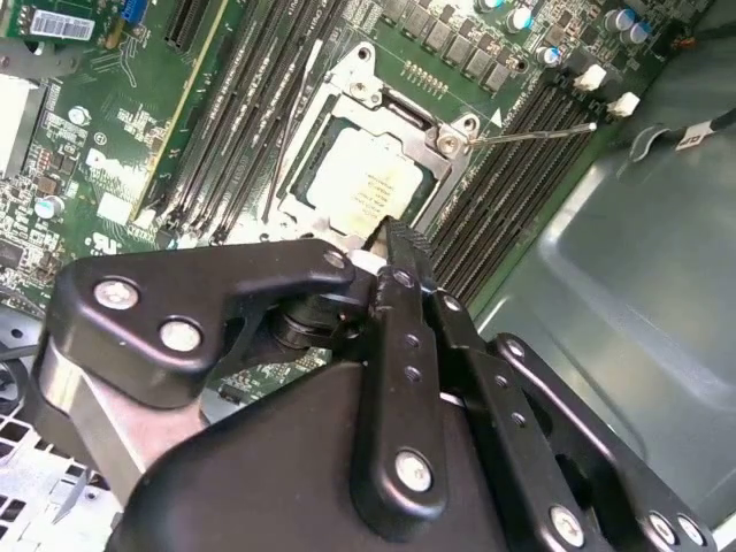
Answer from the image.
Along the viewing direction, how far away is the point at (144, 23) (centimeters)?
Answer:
18.3 cm
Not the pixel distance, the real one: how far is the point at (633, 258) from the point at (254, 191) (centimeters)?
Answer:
16.3 cm
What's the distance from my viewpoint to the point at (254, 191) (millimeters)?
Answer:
212 mm
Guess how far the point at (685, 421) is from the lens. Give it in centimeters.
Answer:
12.8 cm
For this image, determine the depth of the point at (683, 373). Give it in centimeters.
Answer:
13.6 cm
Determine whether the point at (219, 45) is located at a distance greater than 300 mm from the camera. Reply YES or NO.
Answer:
NO
